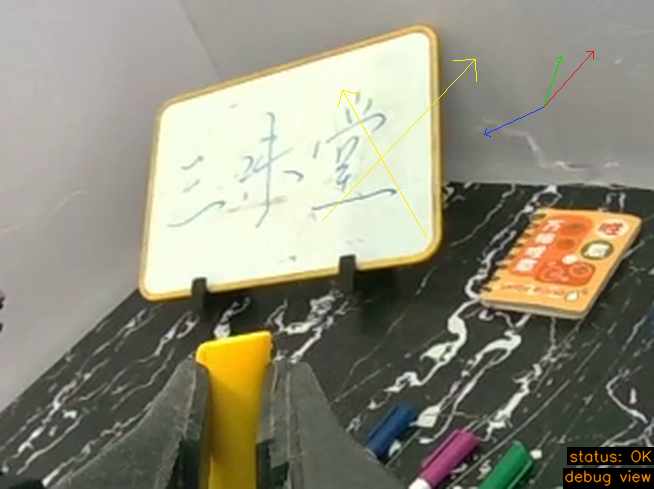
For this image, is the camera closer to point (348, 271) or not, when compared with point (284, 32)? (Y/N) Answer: Y
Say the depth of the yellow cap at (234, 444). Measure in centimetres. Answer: 14
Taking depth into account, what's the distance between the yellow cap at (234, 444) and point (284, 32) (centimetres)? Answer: 72
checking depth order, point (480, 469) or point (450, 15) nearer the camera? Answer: point (480, 469)
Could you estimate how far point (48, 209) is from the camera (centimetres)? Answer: 80
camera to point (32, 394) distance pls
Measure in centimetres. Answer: 76
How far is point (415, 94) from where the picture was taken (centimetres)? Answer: 68
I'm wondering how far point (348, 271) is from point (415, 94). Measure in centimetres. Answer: 16
